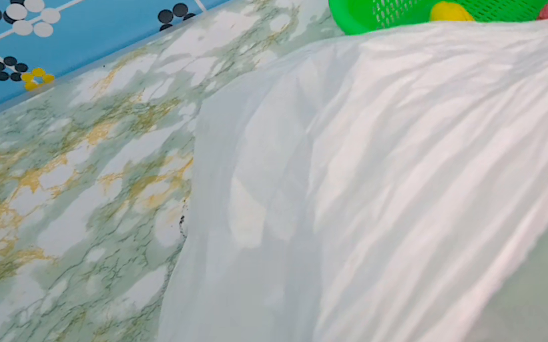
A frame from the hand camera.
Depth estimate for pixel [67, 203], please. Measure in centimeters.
The camera is 48.8 cm from pixel [67, 203].
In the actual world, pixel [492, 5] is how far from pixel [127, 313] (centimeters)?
I'd say 46.8 cm.
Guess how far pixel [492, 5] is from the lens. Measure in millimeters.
Roughly 466 mm.
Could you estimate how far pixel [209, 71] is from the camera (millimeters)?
Close to 528 mm.
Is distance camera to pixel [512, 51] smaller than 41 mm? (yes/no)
No.
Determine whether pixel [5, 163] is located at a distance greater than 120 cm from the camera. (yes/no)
No.
